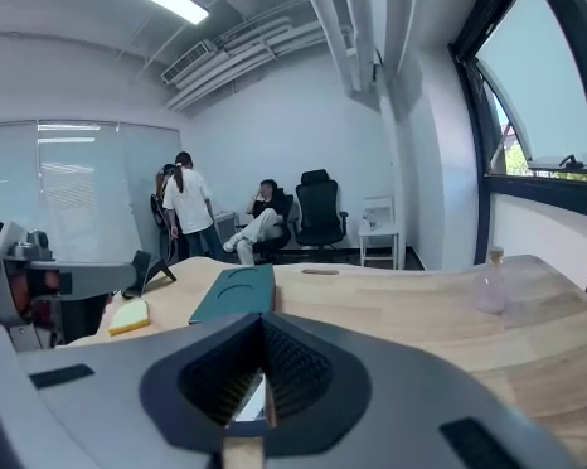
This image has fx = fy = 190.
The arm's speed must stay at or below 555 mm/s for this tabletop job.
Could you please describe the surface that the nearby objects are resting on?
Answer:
They are resting on a light wooden tabletop.
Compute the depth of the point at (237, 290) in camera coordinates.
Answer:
Seen from the camera, the point at (237, 290) lies at a depth of 1.3 feet.
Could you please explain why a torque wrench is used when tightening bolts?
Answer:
A torque wrench helps tighten a bolt to a specified torque, so it is neither too loose nor too tight.
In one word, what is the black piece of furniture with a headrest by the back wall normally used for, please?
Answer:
Sitting
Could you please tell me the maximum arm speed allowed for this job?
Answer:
The maximum arm speed allowed is 555 mm/s.
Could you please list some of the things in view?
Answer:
Table, office chairs, people, window, ceiling pipes, clear bottle
